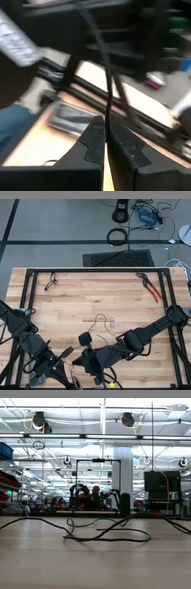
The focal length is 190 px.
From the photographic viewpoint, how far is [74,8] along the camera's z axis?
96mm

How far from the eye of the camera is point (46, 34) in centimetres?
10.1

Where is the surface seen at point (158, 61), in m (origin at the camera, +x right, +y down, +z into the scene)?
(0.035, -0.019, 0.109)

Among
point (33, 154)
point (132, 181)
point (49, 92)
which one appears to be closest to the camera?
point (132, 181)

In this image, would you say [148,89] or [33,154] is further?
[148,89]

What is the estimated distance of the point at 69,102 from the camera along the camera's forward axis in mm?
543

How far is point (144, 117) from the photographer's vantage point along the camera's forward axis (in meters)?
0.59

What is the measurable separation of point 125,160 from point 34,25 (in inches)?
3.03

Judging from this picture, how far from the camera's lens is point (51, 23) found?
9.8cm

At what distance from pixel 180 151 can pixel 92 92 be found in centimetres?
30.4

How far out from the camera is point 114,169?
0.279 ft

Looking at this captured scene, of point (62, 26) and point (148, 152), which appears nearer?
point (148, 152)

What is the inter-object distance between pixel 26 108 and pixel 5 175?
582mm

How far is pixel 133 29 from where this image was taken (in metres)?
0.11

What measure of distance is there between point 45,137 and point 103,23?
0.39 meters

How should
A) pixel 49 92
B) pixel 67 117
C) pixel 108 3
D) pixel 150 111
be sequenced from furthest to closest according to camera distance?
pixel 150 111
pixel 49 92
pixel 67 117
pixel 108 3

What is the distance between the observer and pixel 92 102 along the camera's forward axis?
556mm

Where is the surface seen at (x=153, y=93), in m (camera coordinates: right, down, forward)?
(0.595, -0.016, 2.010)

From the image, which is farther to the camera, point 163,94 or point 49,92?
point 163,94

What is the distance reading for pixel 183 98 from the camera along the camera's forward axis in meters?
2.14

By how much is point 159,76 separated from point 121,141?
6.930 feet

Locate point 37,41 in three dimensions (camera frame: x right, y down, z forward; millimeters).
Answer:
(-31, -29, 101)
